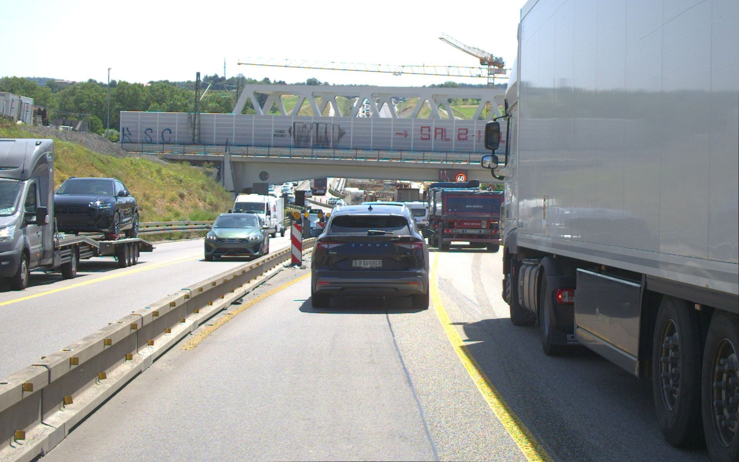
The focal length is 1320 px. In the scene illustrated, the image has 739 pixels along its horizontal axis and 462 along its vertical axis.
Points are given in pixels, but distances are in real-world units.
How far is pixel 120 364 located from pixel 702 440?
493 cm

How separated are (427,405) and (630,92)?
2859 millimetres

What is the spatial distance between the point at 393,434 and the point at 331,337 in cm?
678

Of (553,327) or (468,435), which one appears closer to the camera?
(468,435)

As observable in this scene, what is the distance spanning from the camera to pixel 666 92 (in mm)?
8477

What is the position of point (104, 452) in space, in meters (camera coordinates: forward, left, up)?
(8.31, 1.66, -1.42)

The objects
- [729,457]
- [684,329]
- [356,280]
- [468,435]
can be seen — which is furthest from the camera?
[356,280]

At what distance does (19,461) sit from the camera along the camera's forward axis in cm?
735

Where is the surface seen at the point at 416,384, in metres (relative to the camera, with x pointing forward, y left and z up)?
(11.82, -0.44, -1.41)

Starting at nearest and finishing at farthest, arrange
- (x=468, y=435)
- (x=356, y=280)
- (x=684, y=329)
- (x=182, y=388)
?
(x=684, y=329), (x=468, y=435), (x=182, y=388), (x=356, y=280)

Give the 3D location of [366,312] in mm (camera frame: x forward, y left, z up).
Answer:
(19926, 10, -1287)

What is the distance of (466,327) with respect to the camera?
1748cm

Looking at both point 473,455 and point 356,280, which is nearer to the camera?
point 473,455

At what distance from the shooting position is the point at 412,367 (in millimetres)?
12878

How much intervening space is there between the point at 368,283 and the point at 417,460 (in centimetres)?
1094

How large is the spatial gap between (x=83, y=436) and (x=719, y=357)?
413 centimetres

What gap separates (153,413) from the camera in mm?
9774

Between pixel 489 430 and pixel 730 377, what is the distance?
2271 millimetres

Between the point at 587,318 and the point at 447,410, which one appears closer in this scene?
the point at 447,410

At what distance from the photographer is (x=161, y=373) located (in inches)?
480

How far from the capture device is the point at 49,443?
7.94 metres

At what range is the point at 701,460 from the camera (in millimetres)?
7813

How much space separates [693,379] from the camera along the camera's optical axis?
27.2 feet
